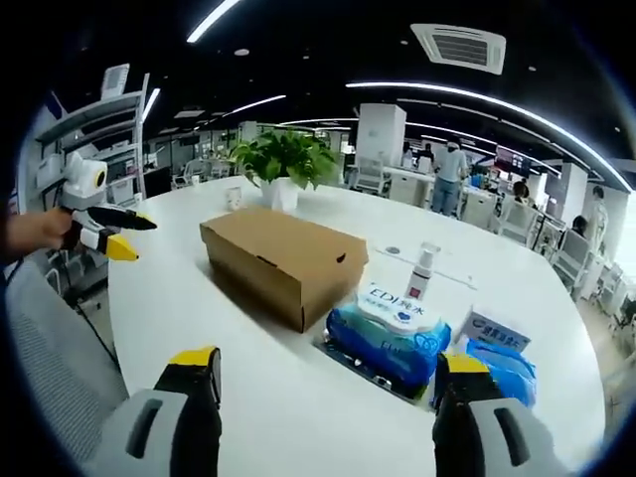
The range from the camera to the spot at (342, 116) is 487.9 cm.
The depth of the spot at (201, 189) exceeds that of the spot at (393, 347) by 97.9 cm.
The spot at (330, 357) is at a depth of 24.2 cm.
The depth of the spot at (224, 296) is 32.2 cm.
